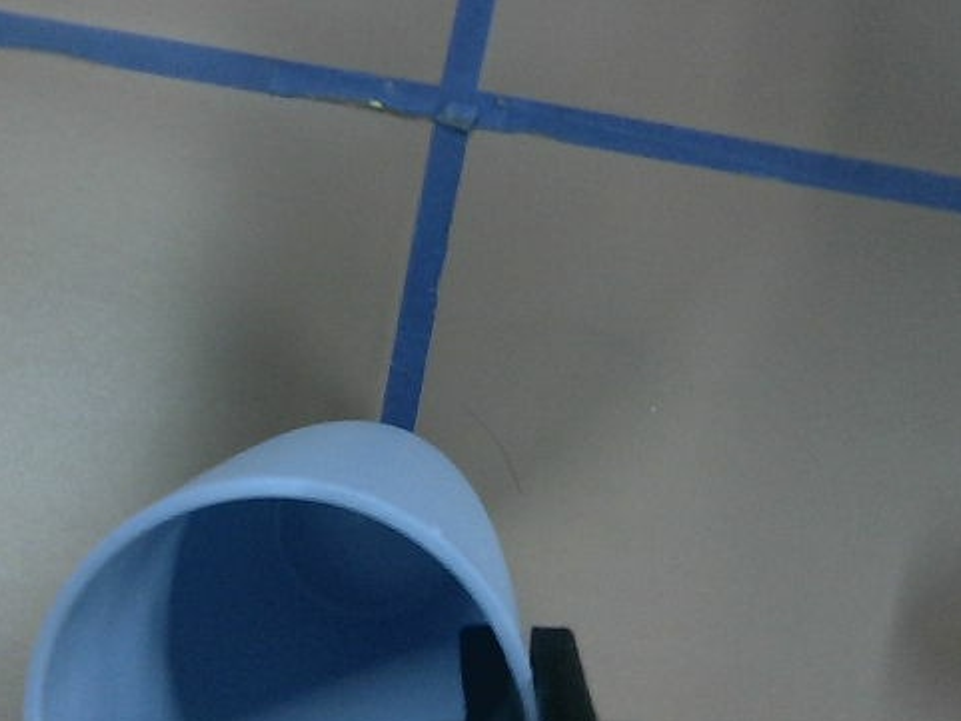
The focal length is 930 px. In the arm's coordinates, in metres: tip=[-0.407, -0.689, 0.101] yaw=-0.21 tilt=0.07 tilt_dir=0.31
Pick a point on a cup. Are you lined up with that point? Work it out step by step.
Cup: pixel (268, 620)
Going straight down, the gripper lands at: (468, 524)
Gap right in the image ≈ -0.051 m
Gap up in the image ≈ -0.009 m
Image right, in the arm's axes = (cos(yaw), sin(yaw)) = (cos(-0.21), sin(-0.21)) = (0.978, -0.208)
Image up, in the arm's axes = (-sin(yaw), cos(yaw)) = (0.208, 0.978)
Move = gap right · image right + gap up · image up = -0.051 · (0.978, -0.208) + (-0.009) · (0.208, 0.978) = (-0.052, 0.002) m
Goal = tip + move = (-0.407, -0.689) + (-0.052, 0.002) = (-0.459, -0.687) m
Length of the move = √((-0.052)² + 0.002²) = 0.052 m
Lined up (within 0.02 m)? 0.052 ≥ 0.02, so no
